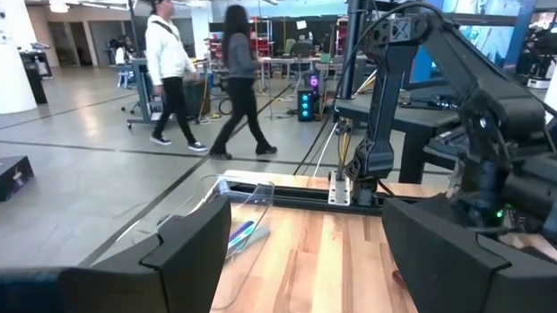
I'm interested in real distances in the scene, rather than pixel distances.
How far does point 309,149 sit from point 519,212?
307.0cm

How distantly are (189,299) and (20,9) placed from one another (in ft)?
22.017

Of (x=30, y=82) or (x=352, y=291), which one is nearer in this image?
(x=352, y=291)

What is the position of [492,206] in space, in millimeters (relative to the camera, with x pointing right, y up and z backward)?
(275, -64, -365)

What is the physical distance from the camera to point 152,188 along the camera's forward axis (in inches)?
101.35

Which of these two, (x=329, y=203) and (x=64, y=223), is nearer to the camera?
(x=329, y=203)

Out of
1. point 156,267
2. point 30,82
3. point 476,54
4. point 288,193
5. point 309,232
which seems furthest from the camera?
point 30,82

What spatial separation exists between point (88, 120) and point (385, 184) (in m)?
4.889

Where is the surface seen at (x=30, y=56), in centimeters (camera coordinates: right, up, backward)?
(-418.8, 167.8, -490.1)

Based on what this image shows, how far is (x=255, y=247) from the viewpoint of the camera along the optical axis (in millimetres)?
574

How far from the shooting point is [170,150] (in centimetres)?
340.2

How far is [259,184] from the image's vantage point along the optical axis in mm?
721

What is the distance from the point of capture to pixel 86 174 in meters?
2.836

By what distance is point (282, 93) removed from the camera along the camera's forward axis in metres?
5.341

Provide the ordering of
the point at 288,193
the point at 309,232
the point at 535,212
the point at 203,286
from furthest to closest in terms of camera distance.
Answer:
the point at 288,193
the point at 309,232
the point at 535,212
the point at 203,286

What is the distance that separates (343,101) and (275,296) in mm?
866

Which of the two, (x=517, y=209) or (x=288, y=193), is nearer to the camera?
(x=517, y=209)

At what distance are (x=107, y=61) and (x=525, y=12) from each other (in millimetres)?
6374

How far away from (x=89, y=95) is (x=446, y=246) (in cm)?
651.4

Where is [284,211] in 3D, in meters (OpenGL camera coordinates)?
(0.015, -0.130, -0.692)

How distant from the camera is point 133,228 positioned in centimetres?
203.4

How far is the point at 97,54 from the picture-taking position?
5.576 metres

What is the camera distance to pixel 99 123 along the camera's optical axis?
433.8cm
